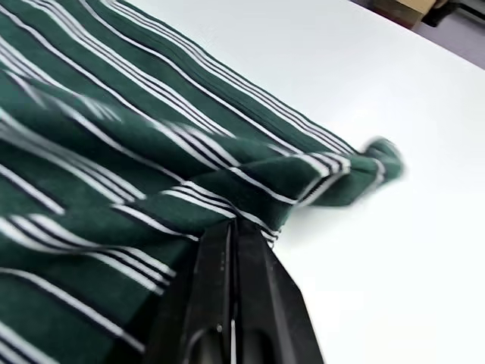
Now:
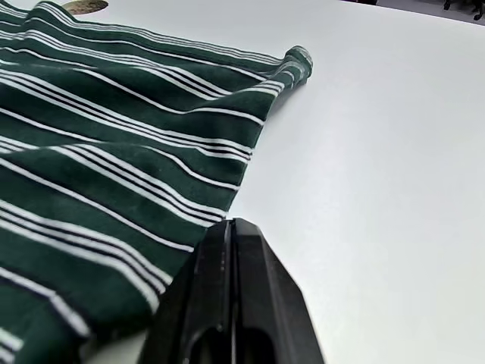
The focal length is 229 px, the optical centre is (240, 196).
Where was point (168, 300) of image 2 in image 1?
on the gripper
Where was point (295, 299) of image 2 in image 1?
on the gripper
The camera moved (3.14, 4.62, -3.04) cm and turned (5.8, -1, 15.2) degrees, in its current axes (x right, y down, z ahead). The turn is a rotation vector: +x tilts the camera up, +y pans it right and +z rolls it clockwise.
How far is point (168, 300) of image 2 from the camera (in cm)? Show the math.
Match in image 1: it moves with the camera, so can't triangulate
Depth ~ 6.2 cm
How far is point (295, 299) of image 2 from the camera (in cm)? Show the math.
Match in image 1: it moves with the camera, so can't triangulate
Depth ~ 6.0 cm
